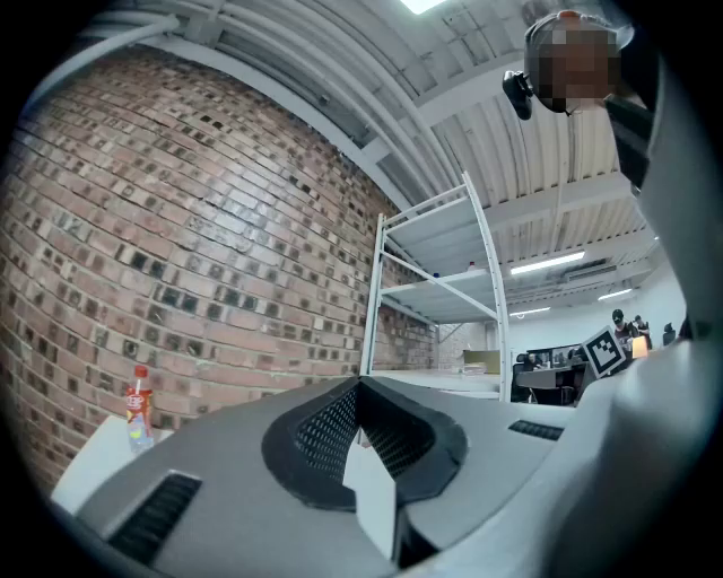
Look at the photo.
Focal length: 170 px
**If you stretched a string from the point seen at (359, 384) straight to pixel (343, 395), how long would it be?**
around 15 millimetres

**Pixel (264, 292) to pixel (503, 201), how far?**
around 2771 millimetres

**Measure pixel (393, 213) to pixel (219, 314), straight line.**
around 1389 millimetres

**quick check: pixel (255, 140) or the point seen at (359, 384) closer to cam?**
the point seen at (359, 384)

